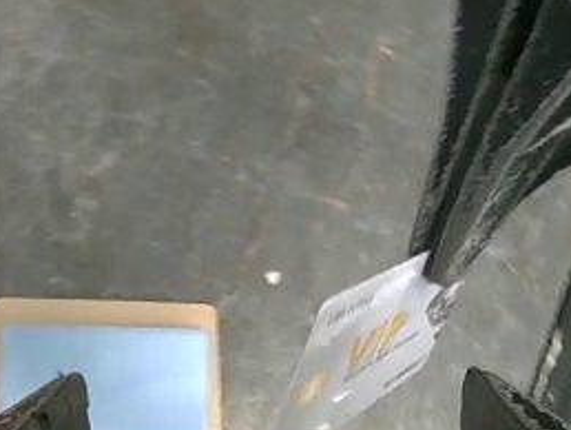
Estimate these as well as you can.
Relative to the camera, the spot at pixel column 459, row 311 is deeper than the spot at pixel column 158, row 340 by 7 centimeters.
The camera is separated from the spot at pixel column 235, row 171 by 45 centimeters.
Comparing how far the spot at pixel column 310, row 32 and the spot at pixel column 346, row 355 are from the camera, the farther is the spot at pixel column 310, row 32.
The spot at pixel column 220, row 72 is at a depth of 47 centimeters.
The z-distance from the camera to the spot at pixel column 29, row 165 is 42 centimeters.
